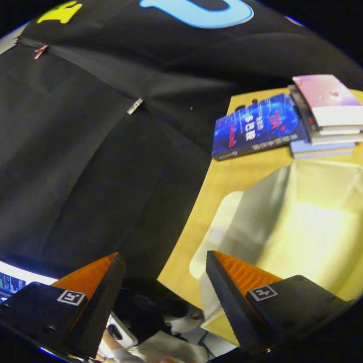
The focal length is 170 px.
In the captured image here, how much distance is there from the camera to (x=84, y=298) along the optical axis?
0.178ft

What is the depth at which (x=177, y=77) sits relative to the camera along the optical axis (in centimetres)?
62.4

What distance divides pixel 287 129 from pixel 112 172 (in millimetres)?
650

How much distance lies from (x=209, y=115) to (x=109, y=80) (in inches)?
21.13

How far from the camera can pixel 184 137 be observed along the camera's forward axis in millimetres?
915

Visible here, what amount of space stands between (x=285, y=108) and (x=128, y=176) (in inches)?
26.05

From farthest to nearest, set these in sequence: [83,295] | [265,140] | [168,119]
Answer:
1. [168,119]
2. [265,140]
3. [83,295]

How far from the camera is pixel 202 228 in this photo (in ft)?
1.45

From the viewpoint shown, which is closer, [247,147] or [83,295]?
[83,295]

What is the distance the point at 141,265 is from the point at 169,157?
660 mm

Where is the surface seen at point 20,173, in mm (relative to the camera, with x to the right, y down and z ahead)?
(-586, -43, 411)

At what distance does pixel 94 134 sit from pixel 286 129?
0.67 metres

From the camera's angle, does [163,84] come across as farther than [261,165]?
Yes

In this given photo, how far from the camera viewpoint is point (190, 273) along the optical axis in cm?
38.3

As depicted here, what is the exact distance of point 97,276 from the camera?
3.38 inches

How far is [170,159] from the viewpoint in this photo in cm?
85.9

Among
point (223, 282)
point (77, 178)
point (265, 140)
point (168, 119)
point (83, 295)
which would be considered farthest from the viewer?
point (168, 119)

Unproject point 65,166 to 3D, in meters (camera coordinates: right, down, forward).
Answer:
(-0.441, -0.072, 0.539)

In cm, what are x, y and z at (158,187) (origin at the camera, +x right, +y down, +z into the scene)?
(-10.8, 3.3, 81.6)

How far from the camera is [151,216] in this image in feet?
2.59

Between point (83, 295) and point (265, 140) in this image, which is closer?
point (83, 295)

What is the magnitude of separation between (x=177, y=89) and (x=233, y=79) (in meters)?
0.27

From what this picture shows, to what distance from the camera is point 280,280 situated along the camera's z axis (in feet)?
0.23
